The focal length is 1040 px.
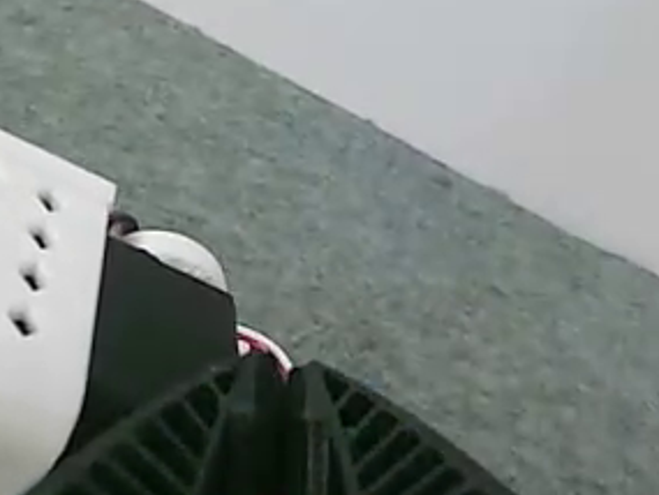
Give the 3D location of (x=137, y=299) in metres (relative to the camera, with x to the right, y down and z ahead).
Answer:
(-0.028, 0.008, 0.155)

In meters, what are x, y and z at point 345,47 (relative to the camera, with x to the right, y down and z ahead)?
(0.010, -0.124, 0.640)

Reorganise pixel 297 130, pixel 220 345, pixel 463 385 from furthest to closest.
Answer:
pixel 297 130
pixel 463 385
pixel 220 345

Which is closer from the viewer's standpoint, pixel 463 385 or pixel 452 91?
pixel 463 385

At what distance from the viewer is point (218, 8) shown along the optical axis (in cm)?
65.8

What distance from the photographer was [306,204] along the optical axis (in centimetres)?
55.9

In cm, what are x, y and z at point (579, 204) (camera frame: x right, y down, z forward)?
(15.4, -2.6, 63.5)

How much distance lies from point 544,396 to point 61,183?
0.39 metres

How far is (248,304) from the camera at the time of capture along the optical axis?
48.0 centimetres

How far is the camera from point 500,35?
1.975 ft

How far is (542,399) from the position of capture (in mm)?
505

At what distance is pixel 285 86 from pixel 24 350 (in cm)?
52.0

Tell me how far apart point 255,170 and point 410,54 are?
13.2 centimetres

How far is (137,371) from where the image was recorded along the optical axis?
14.7 centimetres

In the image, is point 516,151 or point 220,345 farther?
point 516,151

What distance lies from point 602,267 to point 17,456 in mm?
521

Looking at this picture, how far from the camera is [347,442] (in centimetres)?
11.5

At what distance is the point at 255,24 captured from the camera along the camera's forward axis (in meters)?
0.65

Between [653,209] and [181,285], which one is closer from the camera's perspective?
[181,285]

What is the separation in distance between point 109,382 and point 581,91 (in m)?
0.50

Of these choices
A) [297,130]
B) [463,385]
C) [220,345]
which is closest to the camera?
[220,345]

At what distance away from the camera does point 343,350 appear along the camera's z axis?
480 millimetres

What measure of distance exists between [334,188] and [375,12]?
4.70 inches
